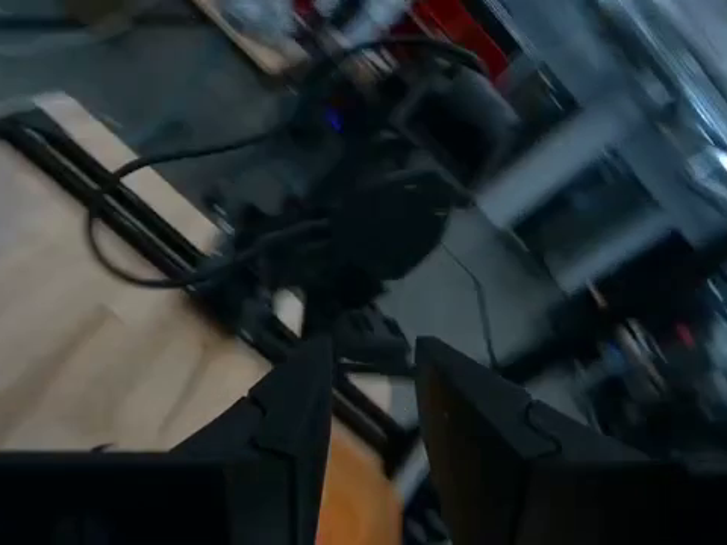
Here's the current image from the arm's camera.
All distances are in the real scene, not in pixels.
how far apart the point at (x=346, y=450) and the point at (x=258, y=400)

Straight-line distance, the point at (x=346, y=450) to the point at (x=258, y=400): 62.6 cm.

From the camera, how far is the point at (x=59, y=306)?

From the lens, the point at (x=59, y=306) is about 52.6 cm away.

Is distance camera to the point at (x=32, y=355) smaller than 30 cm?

no

